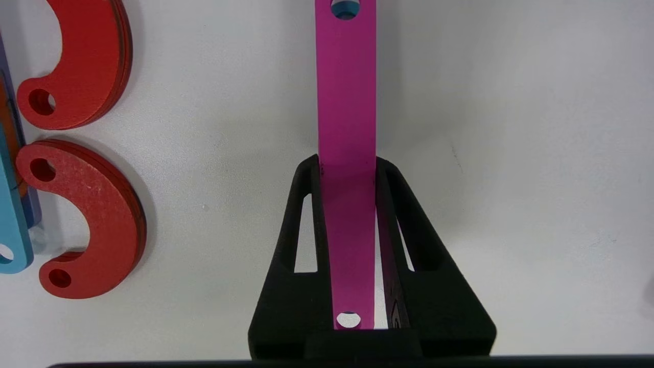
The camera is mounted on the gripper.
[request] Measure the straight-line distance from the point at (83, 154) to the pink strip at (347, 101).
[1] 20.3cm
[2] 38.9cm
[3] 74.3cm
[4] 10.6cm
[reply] [4] 10.6cm
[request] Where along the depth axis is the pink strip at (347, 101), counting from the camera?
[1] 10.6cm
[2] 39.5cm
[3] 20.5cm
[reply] [1] 10.6cm
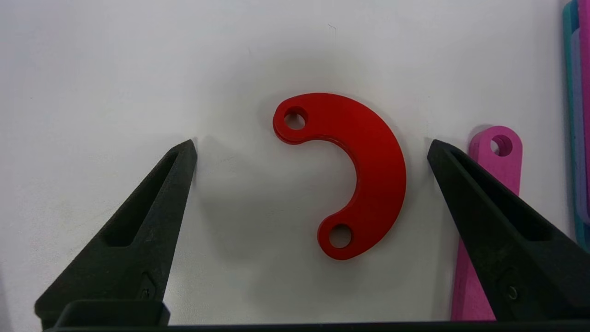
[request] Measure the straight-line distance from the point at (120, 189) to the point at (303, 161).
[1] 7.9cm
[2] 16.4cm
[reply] [1] 7.9cm
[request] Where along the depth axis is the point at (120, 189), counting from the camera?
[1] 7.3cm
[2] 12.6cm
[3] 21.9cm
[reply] [2] 12.6cm
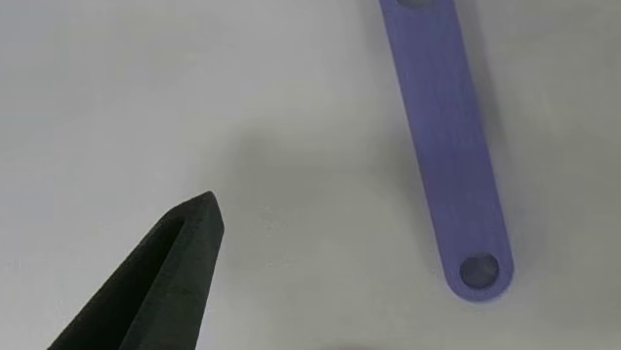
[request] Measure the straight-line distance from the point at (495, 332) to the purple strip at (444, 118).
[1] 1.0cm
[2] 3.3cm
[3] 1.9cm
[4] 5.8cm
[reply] [4] 5.8cm
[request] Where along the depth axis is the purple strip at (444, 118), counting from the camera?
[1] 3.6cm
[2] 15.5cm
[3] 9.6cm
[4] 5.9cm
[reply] [2] 15.5cm
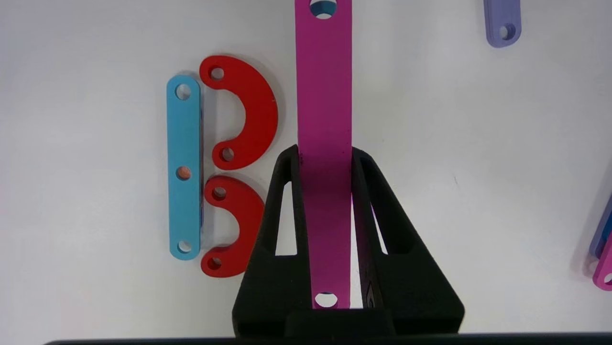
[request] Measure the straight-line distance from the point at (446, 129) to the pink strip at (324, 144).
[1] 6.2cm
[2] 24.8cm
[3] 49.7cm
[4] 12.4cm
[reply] [4] 12.4cm
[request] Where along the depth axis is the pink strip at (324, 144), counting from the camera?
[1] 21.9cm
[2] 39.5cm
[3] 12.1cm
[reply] [3] 12.1cm
